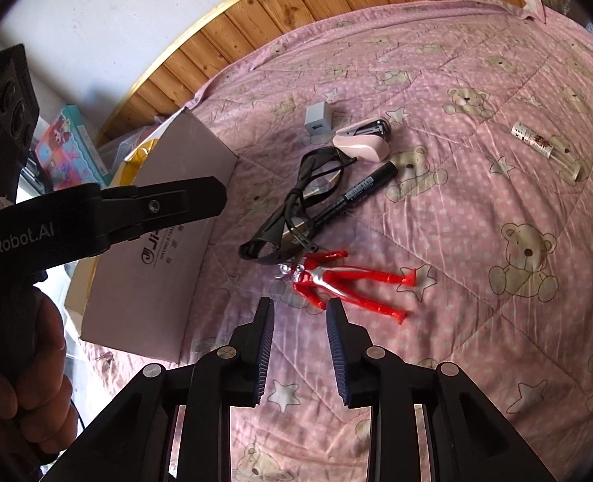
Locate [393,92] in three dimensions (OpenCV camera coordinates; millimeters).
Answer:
(123, -188, 258)

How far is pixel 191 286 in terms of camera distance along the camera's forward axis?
0.908 feet

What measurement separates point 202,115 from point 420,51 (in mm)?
531

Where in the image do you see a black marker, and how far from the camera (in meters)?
[355, 193], 0.209 meters

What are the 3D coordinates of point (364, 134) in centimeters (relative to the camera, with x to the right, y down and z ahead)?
(6.8, -10.7, 22.7)

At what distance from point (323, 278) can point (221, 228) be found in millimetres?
173

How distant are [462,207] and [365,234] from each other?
0.278ft

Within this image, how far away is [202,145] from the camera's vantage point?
30.2 cm

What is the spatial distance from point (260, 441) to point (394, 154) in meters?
0.284

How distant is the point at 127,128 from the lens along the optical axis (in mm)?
802

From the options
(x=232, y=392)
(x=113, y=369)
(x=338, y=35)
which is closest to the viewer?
(x=232, y=392)

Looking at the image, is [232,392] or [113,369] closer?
[232,392]

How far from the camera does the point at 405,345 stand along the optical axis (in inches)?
5.66

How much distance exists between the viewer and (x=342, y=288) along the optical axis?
0.586 ft

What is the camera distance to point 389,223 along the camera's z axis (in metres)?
0.191

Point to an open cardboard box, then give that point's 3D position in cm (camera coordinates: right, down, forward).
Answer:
(158, 271), at (-15.0, 3.3, 23.8)

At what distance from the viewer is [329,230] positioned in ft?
0.718

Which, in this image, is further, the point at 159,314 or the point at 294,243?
the point at 159,314

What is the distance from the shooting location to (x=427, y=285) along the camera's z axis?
0.154 meters
